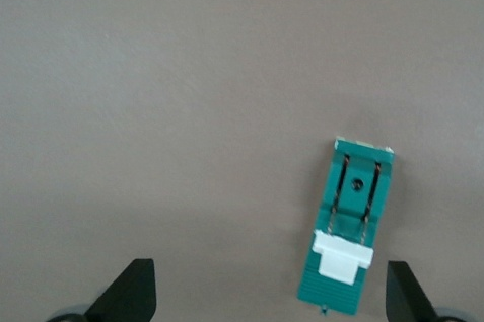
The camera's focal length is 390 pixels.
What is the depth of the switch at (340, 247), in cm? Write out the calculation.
True size ≈ 12.3 cm
Endpoints: (325, 311), (367, 143)
Size in pixels = √((367 − 325)² + (311 − 143)²) = 173 px
Depth = focal length × true size ÷ size in pixels = 390 × 12.3 ÷ 173 = 27.7 cm
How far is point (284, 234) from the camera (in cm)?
31.2
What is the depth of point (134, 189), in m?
0.328
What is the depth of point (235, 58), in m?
0.329
